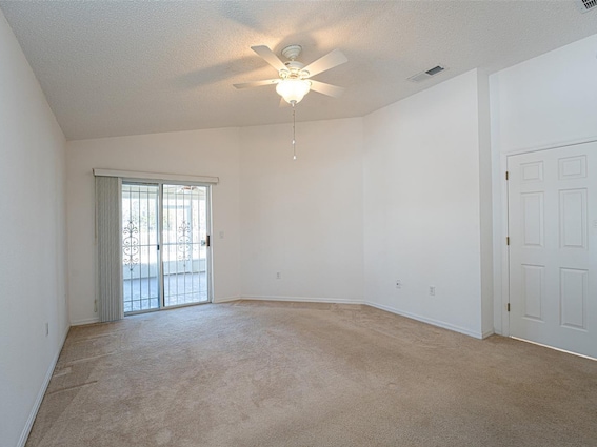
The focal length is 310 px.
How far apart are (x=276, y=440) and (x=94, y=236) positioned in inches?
152

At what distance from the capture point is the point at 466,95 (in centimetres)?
367

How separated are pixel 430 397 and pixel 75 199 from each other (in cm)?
478

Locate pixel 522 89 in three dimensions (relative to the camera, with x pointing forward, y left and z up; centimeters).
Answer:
(346, -243, 145)

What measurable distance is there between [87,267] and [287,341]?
3.02 metres

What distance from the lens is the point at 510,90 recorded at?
140 inches

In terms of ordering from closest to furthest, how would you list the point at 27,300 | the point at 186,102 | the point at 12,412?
the point at 12,412, the point at 27,300, the point at 186,102

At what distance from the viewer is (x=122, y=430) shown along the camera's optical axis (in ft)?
6.67

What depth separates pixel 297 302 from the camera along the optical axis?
5318mm

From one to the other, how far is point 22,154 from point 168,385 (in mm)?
2054

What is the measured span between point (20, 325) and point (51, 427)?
73 centimetres

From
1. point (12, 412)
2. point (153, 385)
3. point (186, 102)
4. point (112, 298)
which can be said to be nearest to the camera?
point (12, 412)

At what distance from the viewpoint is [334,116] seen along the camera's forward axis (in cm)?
506

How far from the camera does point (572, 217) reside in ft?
10.3

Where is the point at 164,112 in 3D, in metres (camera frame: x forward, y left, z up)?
(3.90, 1.67, 1.39)

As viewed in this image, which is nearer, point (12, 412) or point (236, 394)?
point (12, 412)

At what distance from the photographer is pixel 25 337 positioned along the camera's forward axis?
6.81 feet

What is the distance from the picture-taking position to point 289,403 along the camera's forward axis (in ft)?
7.60

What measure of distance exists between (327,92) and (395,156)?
1.99 meters

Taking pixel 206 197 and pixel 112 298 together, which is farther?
pixel 206 197

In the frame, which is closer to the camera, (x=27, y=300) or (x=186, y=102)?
(x=27, y=300)

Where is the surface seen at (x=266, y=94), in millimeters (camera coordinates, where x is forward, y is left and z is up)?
(3858, 390, 1589)

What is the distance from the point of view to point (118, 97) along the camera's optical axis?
126 inches
